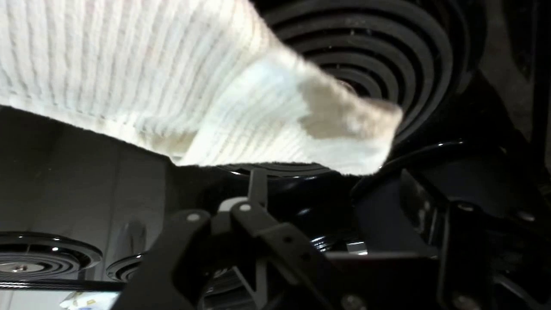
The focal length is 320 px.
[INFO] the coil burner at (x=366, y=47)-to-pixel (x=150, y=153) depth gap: 68 mm.
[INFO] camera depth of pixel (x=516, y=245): 111 mm.
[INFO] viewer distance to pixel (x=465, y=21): 186 mm.
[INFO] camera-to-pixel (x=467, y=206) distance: 122 mm.
